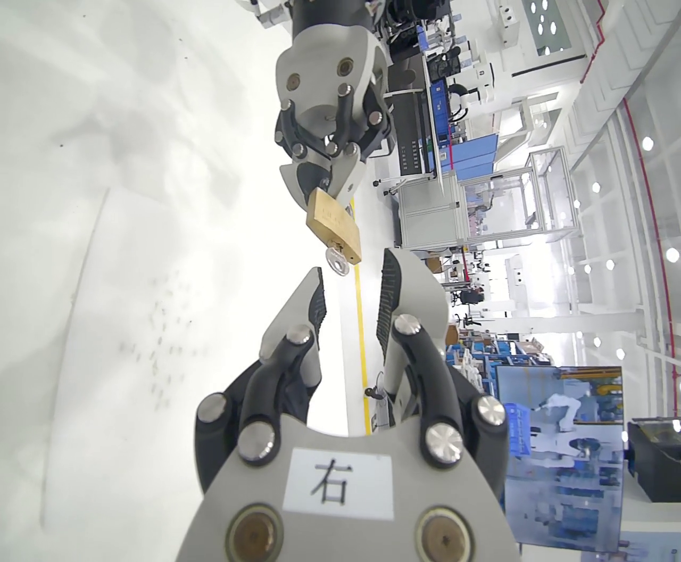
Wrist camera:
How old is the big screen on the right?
Can't tell from the photo.
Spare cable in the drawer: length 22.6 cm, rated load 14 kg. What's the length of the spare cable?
22.6 cm
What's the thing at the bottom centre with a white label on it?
It's a grey and black robot gripper.
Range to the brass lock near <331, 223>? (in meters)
0.15
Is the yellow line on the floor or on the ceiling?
Floor
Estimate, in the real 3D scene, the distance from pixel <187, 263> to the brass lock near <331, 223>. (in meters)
0.23
